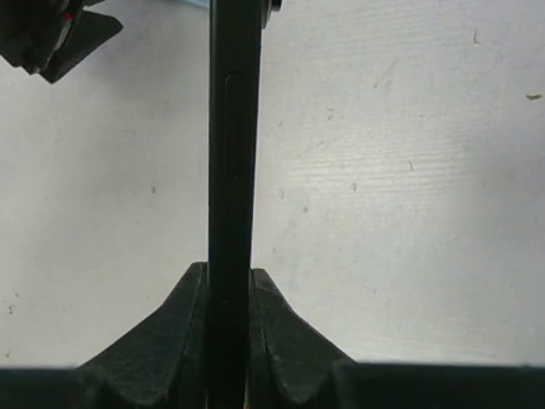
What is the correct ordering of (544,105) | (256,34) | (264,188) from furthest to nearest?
1. (264,188)
2. (544,105)
3. (256,34)

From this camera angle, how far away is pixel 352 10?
37.2 centimetres

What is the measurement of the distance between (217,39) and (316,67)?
30.8 centimetres

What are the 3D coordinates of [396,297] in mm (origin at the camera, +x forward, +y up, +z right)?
(352, -59, 78)

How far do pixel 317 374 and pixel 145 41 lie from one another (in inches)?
16.44

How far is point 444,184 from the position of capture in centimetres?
34.3

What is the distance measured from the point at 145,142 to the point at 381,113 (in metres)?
0.19

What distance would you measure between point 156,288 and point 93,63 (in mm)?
204

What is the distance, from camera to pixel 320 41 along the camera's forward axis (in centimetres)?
38.1

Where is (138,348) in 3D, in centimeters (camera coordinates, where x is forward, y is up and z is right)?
(8.6, -2.3, -2.1)

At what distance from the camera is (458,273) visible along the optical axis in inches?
13.27

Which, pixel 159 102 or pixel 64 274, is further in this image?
pixel 64 274

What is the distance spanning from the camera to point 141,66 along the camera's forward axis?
17.58 inches

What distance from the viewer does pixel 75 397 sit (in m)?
0.03

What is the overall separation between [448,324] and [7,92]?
1.453 feet

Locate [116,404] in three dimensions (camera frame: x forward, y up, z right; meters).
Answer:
(0.039, -0.015, -0.011)

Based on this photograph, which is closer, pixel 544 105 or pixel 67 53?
pixel 544 105

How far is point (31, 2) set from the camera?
0.34m

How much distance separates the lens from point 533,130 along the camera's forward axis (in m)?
0.32

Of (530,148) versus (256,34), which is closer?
(256,34)

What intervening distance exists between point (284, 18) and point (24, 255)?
31.8cm

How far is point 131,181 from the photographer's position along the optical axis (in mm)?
446

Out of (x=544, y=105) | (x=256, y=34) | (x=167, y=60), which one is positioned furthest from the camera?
(x=167, y=60)
